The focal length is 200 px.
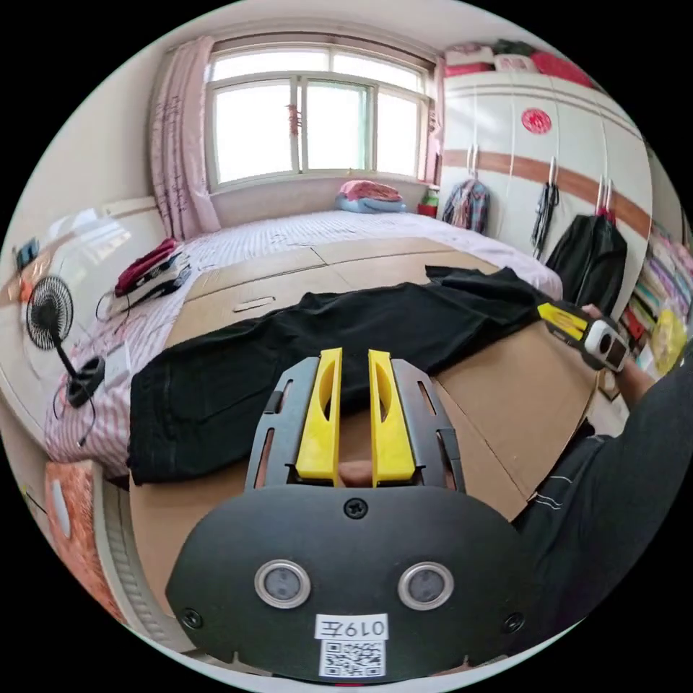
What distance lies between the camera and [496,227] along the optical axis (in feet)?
5.83

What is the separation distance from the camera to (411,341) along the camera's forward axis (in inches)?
15.18

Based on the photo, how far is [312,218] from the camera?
172.6cm

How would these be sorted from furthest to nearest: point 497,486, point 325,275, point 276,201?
point 276,201, point 325,275, point 497,486

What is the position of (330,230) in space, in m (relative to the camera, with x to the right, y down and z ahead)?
(-0.139, -0.850, 1.274)

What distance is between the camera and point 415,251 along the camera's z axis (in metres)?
0.85

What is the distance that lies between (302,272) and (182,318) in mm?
431

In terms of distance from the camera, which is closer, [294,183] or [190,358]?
[190,358]

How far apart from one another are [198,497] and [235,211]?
2.61 metres

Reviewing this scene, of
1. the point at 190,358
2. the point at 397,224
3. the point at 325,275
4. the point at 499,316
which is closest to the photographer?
the point at 190,358

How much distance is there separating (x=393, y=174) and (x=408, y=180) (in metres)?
0.27

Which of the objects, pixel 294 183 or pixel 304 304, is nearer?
pixel 304 304

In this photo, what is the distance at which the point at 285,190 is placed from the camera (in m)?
1.84

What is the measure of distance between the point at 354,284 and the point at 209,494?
1.921ft

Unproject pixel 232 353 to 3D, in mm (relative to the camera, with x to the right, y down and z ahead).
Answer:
(-224, 1, 353)

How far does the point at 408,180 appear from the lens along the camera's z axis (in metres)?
2.39

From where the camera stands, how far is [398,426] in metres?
0.08

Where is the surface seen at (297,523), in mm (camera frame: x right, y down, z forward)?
(-14, 46, 42)

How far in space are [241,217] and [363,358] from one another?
8.136ft

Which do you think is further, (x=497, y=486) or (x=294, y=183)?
(x=294, y=183)

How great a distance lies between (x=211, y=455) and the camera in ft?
0.70

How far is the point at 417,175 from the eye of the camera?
257.3cm

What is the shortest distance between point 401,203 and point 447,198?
2.641ft
